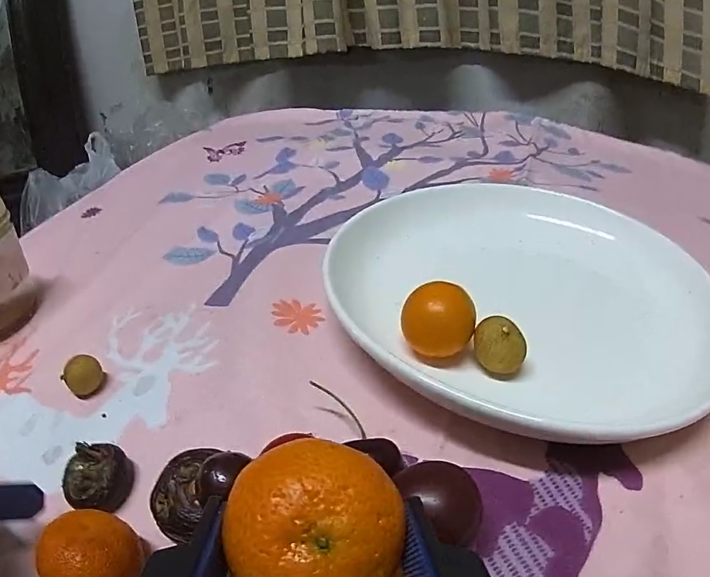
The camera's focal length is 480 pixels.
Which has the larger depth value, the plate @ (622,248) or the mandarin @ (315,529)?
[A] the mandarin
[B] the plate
[B]

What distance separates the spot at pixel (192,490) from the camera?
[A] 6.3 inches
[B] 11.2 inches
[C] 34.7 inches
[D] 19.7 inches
[A]

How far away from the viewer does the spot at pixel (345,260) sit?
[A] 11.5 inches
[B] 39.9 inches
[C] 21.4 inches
[A]

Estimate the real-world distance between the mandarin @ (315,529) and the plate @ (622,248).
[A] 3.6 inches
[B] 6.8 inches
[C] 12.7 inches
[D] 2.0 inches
[C]

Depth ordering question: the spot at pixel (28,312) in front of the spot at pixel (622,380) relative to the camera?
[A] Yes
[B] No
[B]

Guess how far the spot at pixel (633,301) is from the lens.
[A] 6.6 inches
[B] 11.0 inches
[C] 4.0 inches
[B]

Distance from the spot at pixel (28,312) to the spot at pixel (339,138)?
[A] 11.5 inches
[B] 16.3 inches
[B]

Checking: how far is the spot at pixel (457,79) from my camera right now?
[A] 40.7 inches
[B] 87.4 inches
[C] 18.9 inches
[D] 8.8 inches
[A]

